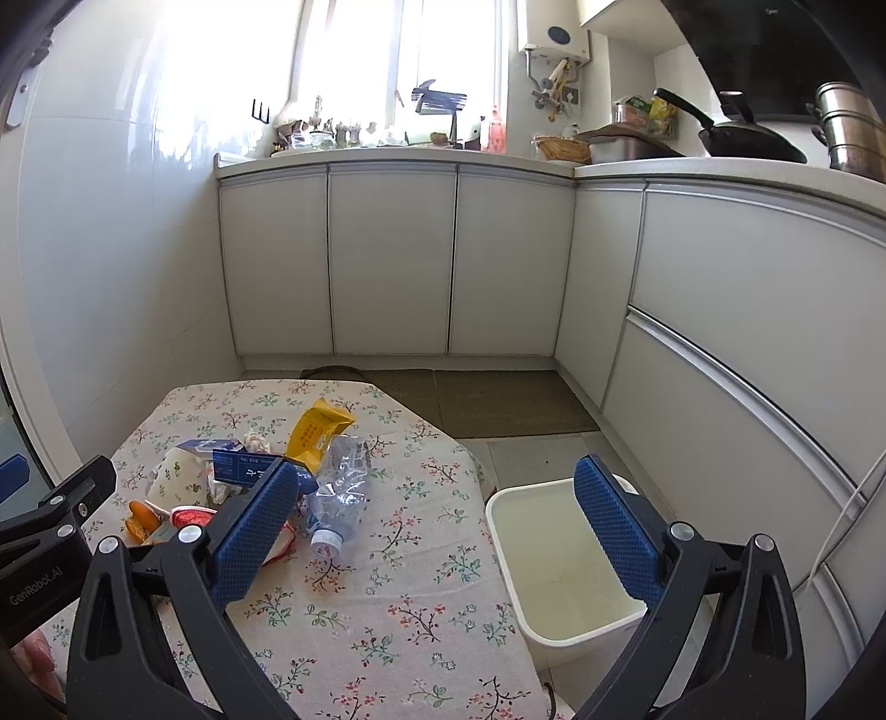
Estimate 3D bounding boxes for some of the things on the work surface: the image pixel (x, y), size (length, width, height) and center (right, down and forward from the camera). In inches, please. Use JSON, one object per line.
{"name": "clear plastic bottle", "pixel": [334, 510], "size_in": [6.7, 2.5, 1.7], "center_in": [-4.8, 6.3, 14.3]}

